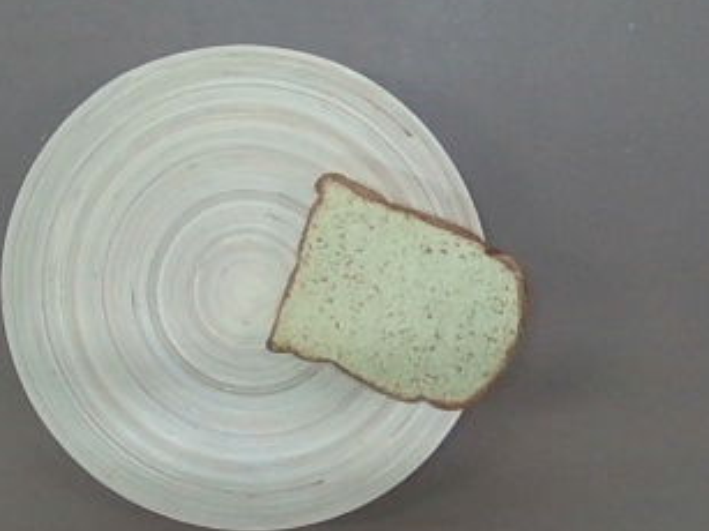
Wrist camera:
Find the true width of the bread. Answer in cm.
Answer:
13.8 cm
Distance of the bread from the lens (cm)?
Answer:
53.4 cm
How far apart are the bread near (x=400, y=298) and the plate near (x=162, y=206) in real space, point to point (cm)?
Answer:
16.0 cm
